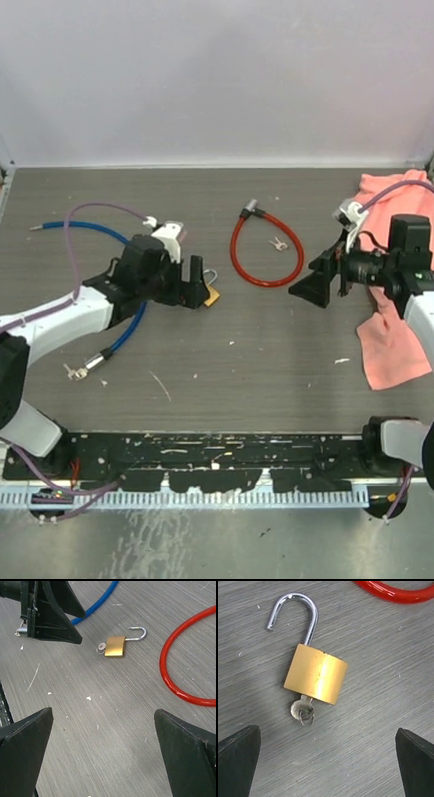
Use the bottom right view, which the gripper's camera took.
I need to center on the brass padlock at (315, 674). Shift left or right?
Left.
Please say whether the key at (303, 710) lies to the right of the robot's hand. Write 1 for yes and 0 for no.
0
distance from camera to the brass padlock at (315, 674)? Answer in m.
Approximately 0.211 meters.
Along the approach vector, what's the offset from the TCP to the key at (303, 710)? Answer in m.
Approximately 0.050 meters.
